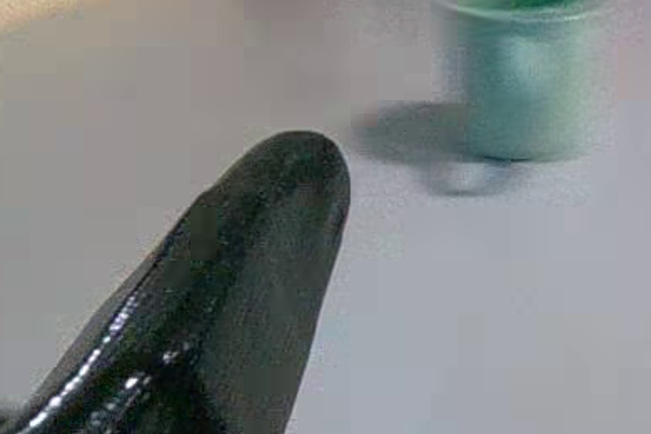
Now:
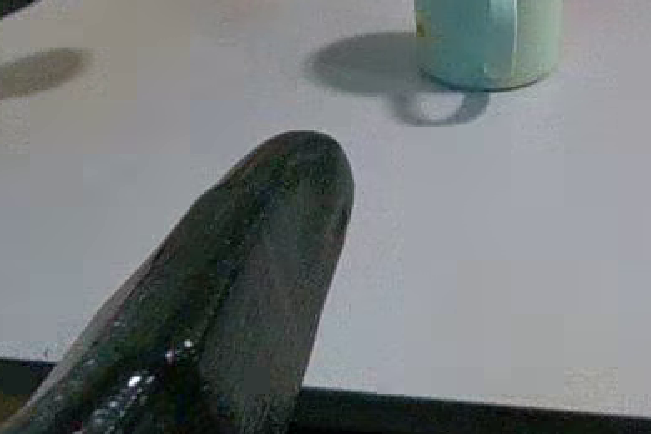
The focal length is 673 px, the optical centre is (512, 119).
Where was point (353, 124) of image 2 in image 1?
[389, 192]
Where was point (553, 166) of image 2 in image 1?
[577, 237]
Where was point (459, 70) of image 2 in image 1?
[495, 141]
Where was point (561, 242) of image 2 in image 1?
[576, 316]
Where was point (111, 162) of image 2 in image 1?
[169, 225]
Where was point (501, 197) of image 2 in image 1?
[523, 268]
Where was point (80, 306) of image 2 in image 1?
hidden
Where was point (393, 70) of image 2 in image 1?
[434, 139]
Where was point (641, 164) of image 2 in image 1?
out of view
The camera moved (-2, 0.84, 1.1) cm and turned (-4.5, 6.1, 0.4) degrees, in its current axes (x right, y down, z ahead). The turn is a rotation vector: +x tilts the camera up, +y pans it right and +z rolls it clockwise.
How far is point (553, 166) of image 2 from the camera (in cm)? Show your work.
Match in image 1: (577, 237)
Lens distortion: small
Without the rotation = (577, 237) rotated by (4.5, -6.1, -0.4) degrees = (505, 182)
Shift in x = 505 − 553 = -48 px
Pixels from centre = 505 − 512 = -7 px
Depth = (focal length × move right − pixels from centre × move ahead) / shift = (673 × (-2) − (-7) × 1.1) / (-48) = (-1346 − (-7.7)) / (-48) = -1338.3 / (-48) = 27.9 cm
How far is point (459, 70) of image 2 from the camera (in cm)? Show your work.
Match in image 1: (495, 141)
Lens distortion: small
Without the rotation = (495, 141) rotated by (4.5, -6.1, -0.4) degrees = (423, 88)
Shift in x = 423 − 459 = -36 px
Pixels from centre = 423 − 512 = -89 px
Depth = (focal length × move right − pixels from centre × move ahead) / shift = (673 × (-2) − (-89) × 1.1) / (-36) = (-1346 − (-97.9)) / (-36) = -1248.1 / (-36) = 34.7 cm
